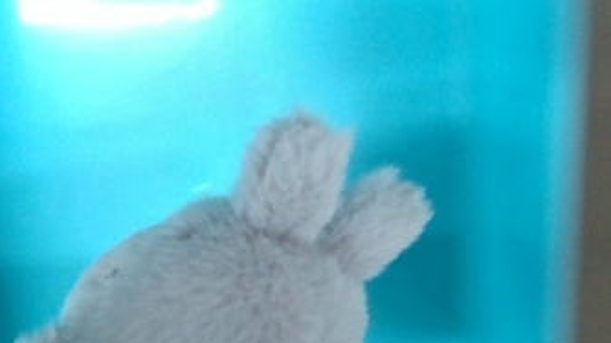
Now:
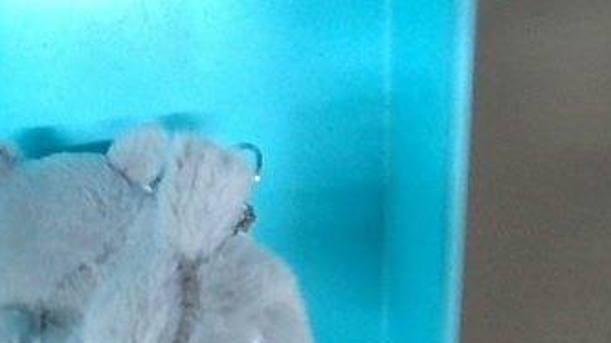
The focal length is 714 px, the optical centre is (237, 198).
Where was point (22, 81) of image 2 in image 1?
[79, 131]
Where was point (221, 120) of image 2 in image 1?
hidden
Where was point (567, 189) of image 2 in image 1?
out of view
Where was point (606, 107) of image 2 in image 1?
out of view
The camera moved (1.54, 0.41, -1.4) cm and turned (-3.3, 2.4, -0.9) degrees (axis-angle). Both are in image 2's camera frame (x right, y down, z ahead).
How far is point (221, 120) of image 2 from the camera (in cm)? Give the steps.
Same point in image 1: hidden, so can't triangulate
Depth ≈ 32.2 cm
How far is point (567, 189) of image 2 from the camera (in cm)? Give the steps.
Same point in image 1: out of view, so can't triangulate
Depth ≈ 32.2 cm
